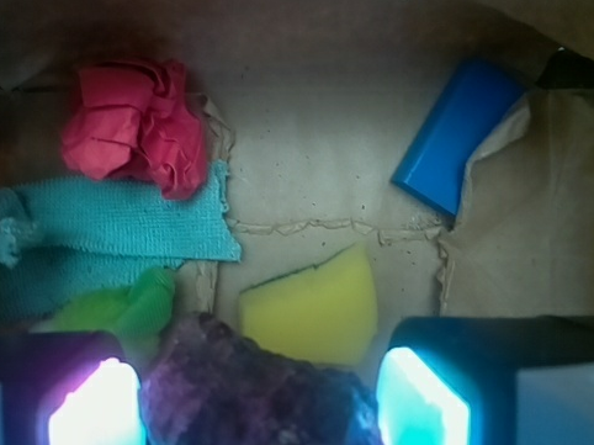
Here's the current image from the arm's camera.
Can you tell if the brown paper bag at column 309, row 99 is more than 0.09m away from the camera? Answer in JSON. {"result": true}
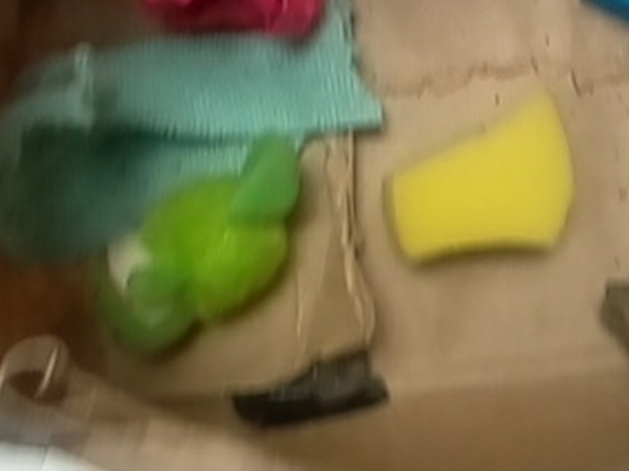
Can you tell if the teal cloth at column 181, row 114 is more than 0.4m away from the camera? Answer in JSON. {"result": false}
